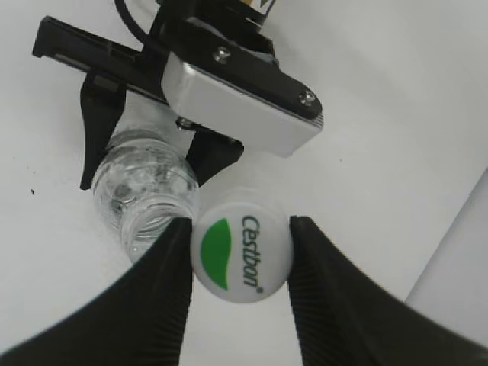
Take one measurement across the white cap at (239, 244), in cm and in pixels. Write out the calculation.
True size ~ 2.8 cm
Opposite edges: (207, 211), (280, 287)
Apparent size = sqrt((280 - 207)**2 + (287 - 211)**2) = 105 px
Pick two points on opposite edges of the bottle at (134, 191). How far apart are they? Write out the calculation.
True size ~ 5.2 cm
Opposite edges: (101, 214), (184, 159)
Apparent size = sqrt((184 - 101)**2 + (214 - 159)**2) = 100 px
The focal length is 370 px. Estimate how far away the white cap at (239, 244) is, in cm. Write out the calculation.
Distance = focal length * true size / apparent size = 370 * 2.8 / 105 = 9.9 cm
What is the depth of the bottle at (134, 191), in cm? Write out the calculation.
Distance = focal length * true size / apparent size = 370 * 5.2 / 100 = 19.2 cm
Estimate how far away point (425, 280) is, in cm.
44.2
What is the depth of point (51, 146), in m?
0.28
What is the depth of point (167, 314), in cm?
8.6
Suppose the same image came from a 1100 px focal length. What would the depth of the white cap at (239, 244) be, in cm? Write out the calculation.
Distance = focal length * true size / apparent size = 1100 * 2.8 / 105 = 29.3 cm
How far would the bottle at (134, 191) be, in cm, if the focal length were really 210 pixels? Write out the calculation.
Distance = focal length * true size / apparent size = 210 * 5.2 / 100 = 10.9 cm
